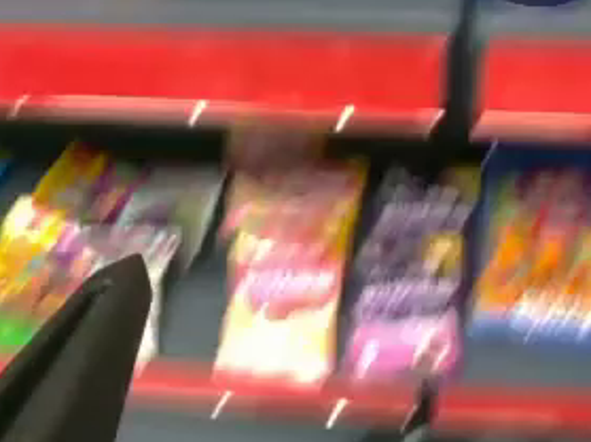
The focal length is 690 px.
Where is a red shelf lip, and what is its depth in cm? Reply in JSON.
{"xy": [339, 81], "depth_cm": 33.3}
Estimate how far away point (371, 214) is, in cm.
75.6
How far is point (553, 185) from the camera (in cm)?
73.2
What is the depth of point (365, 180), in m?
0.770
